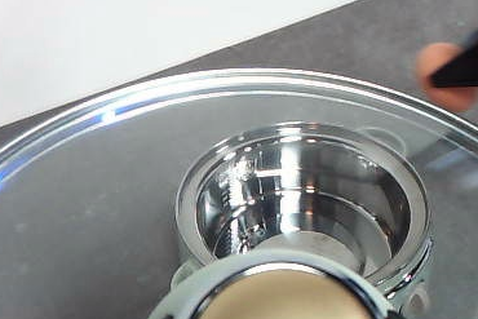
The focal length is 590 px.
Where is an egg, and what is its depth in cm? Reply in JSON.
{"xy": [436, 60], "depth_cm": 47.0}
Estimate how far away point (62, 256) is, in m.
0.669
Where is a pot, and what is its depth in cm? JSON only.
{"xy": [304, 207], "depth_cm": 60.6}
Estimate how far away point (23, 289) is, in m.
0.638
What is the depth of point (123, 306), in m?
0.624
